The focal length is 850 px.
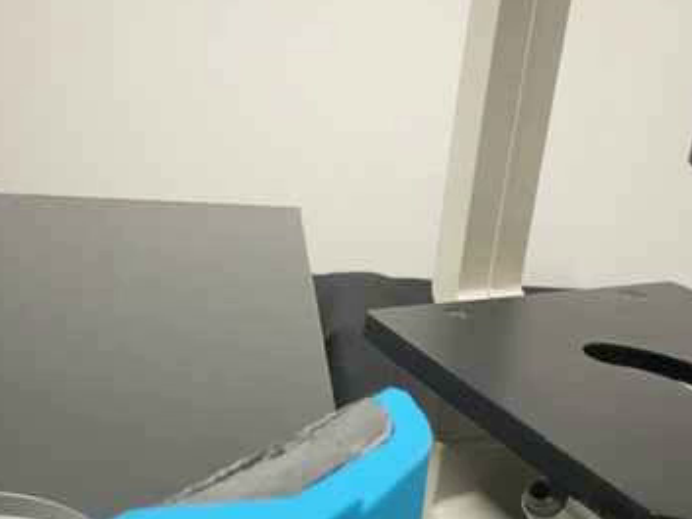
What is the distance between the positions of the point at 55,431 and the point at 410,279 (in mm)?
754

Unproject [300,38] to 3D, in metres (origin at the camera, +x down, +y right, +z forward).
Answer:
(-0.236, -0.049, 0.925)

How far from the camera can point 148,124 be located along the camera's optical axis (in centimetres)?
94.9

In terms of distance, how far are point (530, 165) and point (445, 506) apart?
6.40 inches

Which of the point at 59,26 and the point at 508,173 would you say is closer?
the point at 508,173

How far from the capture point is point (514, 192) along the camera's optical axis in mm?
410

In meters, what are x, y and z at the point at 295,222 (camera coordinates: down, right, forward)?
(-0.026, -0.036, 0.591)

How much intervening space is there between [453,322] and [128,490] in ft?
0.504

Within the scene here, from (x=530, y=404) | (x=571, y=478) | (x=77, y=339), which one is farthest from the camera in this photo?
(x=77, y=339)

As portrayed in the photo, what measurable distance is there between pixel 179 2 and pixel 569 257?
0.532 metres

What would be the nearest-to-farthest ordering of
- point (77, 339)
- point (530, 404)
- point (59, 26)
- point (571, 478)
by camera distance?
point (571, 478) < point (530, 404) < point (77, 339) < point (59, 26)

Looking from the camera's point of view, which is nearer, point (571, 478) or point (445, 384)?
point (571, 478)

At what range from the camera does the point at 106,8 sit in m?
0.912

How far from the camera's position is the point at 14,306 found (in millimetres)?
395

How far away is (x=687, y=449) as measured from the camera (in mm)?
263

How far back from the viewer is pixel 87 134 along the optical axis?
0.953 metres

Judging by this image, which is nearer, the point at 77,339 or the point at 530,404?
the point at 530,404

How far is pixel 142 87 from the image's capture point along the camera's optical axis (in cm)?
93.7

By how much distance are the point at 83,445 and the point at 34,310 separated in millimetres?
133

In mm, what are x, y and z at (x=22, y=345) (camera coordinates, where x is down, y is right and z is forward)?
(36, -137, 354)

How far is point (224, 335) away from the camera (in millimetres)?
381

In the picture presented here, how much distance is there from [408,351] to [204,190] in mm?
684

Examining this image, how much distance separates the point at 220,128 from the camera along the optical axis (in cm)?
95.2
